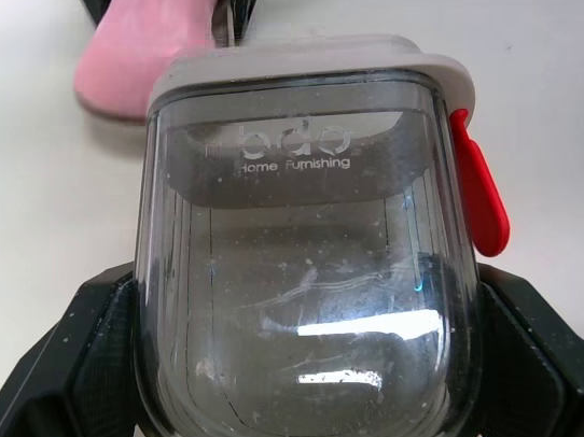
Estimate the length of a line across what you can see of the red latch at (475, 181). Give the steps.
True span ≈ 3.3 cm
Endpoints: (454, 111), (497, 254)
Span in pixels = sqrt((497 - 454)^2 + (254 - 111)^2) = 149 px
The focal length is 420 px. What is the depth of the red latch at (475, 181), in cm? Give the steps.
Depth = focal length * true span / span in pixels = 420 * 3.3 / 149 = 9.3 cm
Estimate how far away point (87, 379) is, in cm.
6.3
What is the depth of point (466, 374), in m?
0.07
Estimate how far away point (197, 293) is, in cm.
7.9
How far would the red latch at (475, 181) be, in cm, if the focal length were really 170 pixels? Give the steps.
Depth = focal length * true span / span in pixels = 170 * 3.3 / 149 = 3.8 cm
